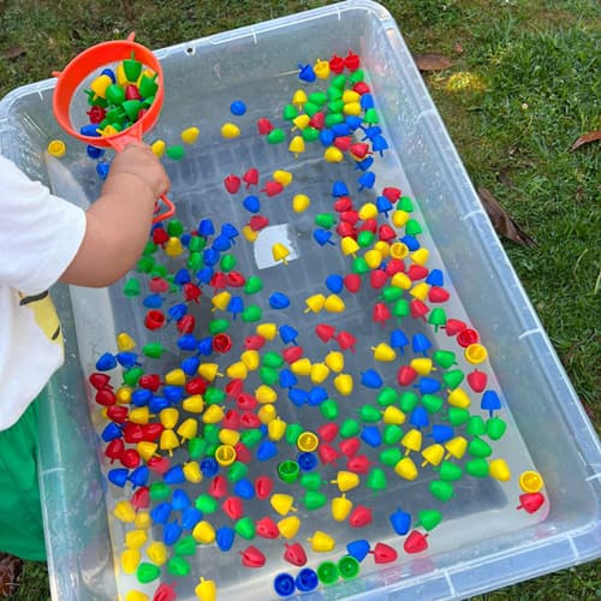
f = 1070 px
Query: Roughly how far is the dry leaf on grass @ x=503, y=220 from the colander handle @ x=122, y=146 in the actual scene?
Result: About 44.9 cm
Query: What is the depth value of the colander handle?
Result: About 106.0 cm
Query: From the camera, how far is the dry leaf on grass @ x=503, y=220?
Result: About 123.1 cm
